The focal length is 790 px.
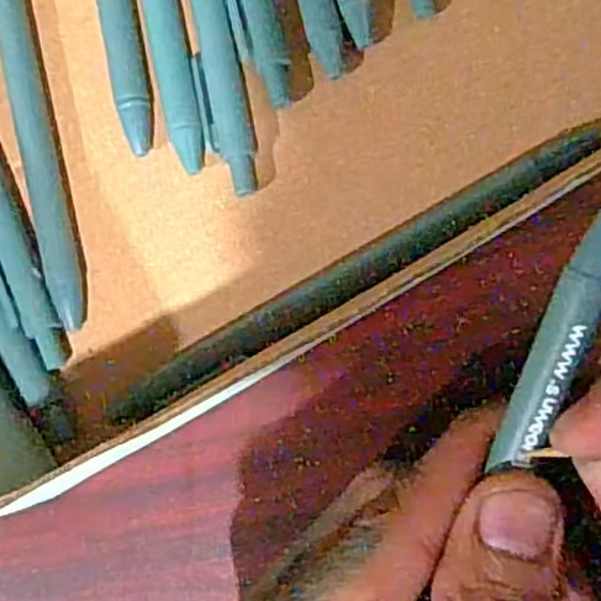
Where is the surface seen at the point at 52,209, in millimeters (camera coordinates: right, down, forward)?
(-73, -27, 232)

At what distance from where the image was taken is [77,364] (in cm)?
22.7

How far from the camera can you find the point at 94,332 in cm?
23.0

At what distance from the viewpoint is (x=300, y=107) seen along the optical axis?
22.4 centimetres

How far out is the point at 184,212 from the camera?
0.23 metres

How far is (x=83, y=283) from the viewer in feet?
0.76

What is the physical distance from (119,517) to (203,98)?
124 millimetres

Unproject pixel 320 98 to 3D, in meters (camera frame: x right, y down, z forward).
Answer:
(0.005, -0.057, 0.224)

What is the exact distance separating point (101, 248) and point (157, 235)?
1.7cm

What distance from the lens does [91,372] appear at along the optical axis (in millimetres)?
226

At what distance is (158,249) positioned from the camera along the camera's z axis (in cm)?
23.1

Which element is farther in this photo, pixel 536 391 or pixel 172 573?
pixel 172 573

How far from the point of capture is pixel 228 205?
0.23m

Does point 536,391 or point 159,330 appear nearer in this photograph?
point 536,391

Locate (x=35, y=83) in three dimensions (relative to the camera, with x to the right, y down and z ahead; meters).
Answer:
(-0.081, -0.066, 0.239)

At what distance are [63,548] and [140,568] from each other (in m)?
0.02

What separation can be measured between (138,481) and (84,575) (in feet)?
0.10

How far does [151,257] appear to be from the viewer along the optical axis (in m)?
0.23

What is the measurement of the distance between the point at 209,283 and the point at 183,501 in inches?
2.49

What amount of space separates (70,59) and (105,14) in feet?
0.06
